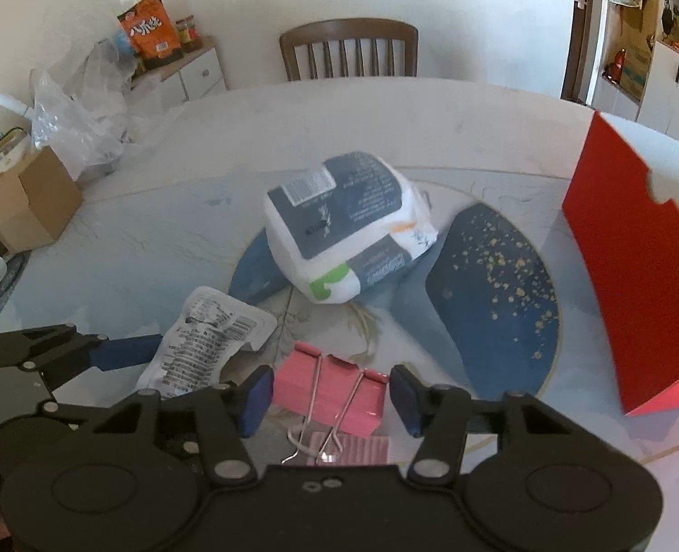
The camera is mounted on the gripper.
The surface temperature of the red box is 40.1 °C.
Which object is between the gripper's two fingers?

A pink binder clip

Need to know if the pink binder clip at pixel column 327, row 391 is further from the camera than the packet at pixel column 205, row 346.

nope

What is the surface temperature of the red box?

40.1 °C

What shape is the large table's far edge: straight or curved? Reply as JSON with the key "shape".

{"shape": "curved"}

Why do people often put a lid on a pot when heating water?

A lid keeps the heat in, so the water boils faster.

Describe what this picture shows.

A robot gripper holds a binder clip over a table with a white wrapped package, a small silvery packet and a red box, with a wooden chair behind.

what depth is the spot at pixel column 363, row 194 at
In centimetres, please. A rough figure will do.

22 centimeters

